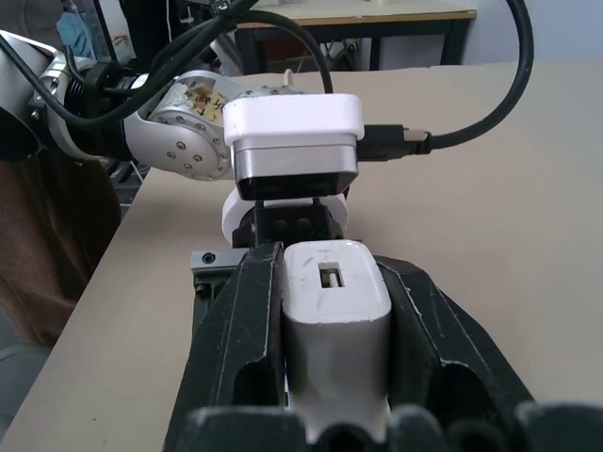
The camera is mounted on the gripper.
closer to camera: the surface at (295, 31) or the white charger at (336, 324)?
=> The white charger at (336, 324).
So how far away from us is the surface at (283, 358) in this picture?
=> 72 mm.
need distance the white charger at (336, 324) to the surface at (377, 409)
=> 25 mm.
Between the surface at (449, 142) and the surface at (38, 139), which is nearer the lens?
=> The surface at (449, 142).
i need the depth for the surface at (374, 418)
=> 79 mm.
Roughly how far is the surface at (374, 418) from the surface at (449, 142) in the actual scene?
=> 119 mm.
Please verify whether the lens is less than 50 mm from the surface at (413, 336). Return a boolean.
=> False
